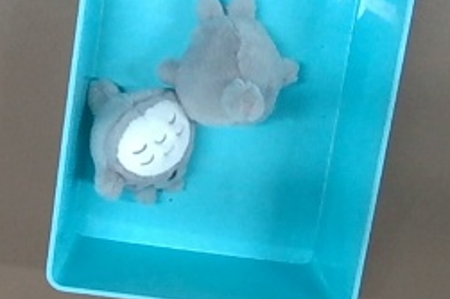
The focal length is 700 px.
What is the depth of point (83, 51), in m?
0.545
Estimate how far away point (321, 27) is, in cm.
61.2
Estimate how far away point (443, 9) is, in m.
0.612
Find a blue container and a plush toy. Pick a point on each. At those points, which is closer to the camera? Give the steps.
Blue container: pixel (266, 231), depth ≈ 63.7 cm
Plush toy: pixel (230, 76), depth ≈ 50.4 cm
Depths: 50.4 < 63.7
Answer: plush toy
